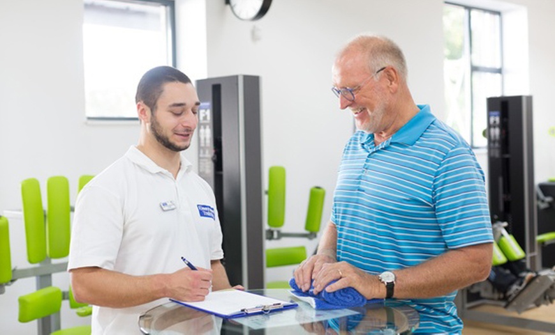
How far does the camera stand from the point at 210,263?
7.38 ft

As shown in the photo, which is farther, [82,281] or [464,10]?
[464,10]

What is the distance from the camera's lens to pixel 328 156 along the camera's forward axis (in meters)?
6.06

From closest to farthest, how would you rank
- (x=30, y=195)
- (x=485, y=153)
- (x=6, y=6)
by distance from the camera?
(x=30, y=195), (x=6, y=6), (x=485, y=153)

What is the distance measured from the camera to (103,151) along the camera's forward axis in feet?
15.5

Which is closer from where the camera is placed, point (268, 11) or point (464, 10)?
point (268, 11)

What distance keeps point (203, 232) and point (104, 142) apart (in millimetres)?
2763

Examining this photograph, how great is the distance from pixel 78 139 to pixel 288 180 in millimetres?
1863

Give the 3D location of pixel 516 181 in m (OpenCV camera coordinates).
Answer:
(2.04, 0.12, 5.81)

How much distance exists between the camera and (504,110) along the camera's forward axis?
592 cm

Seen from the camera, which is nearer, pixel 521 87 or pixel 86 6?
pixel 86 6

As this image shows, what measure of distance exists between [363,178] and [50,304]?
6.61 ft

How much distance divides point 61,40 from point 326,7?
2.44 m

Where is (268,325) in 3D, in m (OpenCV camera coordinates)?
(-0.02, 0.38, 1.63)

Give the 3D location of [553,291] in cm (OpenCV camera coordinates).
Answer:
(206, 93, 508)

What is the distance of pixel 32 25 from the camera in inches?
172

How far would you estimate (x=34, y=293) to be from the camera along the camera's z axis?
3307 millimetres

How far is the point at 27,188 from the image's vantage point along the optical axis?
3432mm

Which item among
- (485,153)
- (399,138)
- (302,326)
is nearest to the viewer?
(302,326)

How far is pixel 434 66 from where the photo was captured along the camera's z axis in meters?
6.98

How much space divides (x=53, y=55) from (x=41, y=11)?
0.29m

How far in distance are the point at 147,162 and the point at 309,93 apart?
12.8ft

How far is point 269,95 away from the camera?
558 cm
